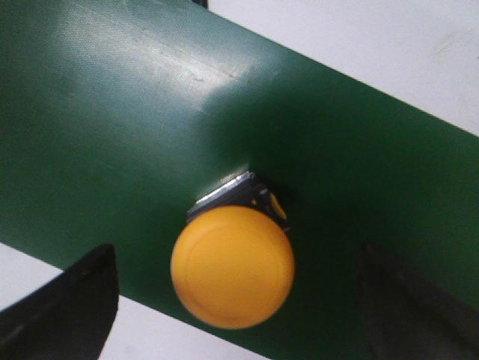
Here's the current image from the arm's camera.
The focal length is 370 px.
From the viewpoint of this photo, the yellow button at (233, 260) is 4.4 inches away.
The real-world width of the yellow button at (233, 260) is close to 1.5 inches.
